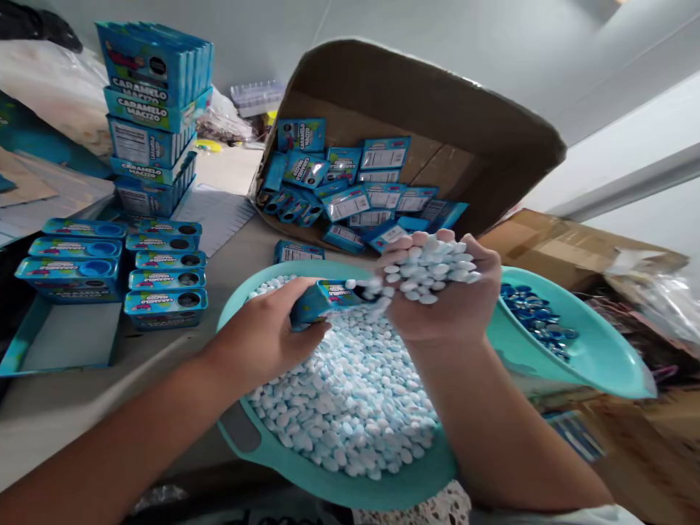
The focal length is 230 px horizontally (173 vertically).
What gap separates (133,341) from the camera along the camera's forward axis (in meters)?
0.22

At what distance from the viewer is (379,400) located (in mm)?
281

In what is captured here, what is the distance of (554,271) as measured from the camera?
1436 mm

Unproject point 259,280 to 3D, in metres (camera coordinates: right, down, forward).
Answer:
(-0.109, 0.031, 0.269)

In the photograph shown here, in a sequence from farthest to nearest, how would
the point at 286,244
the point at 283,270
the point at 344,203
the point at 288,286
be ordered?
the point at 344,203, the point at 286,244, the point at 283,270, the point at 288,286

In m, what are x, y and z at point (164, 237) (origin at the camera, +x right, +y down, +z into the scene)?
(-0.236, -0.044, 0.245)

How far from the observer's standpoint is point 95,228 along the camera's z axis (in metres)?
0.20

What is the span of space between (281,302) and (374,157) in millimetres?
527

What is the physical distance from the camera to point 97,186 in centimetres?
23.8

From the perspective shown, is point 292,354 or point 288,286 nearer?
point 292,354

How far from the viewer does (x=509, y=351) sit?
549mm

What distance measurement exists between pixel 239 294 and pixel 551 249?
1.54 metres

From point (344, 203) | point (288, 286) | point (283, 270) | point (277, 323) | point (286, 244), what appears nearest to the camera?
point (277, 323)

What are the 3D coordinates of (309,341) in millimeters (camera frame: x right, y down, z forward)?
(-34, 90, 200)

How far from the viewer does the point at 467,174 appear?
26.10 inches

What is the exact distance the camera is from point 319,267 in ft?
1.09

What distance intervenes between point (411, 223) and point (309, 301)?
47.6 cm

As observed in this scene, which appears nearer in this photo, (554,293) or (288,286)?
(288,286)

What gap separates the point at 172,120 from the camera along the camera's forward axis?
0.23 m

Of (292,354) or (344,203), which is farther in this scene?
(344,203)

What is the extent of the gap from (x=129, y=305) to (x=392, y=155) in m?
0.62

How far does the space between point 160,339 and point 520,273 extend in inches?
30.39

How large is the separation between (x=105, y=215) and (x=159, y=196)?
102 millimetres
